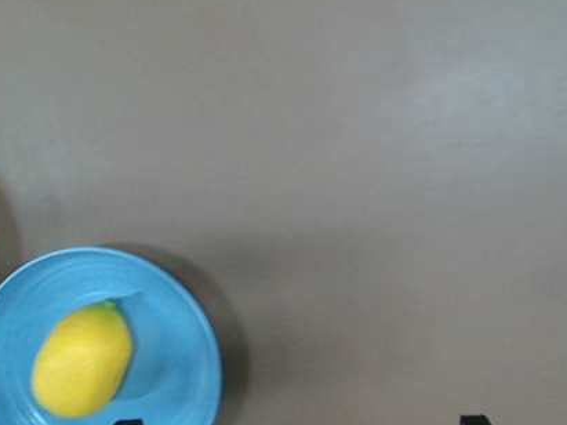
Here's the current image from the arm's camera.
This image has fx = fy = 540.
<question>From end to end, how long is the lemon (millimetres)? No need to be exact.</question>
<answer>86 mm</answer>
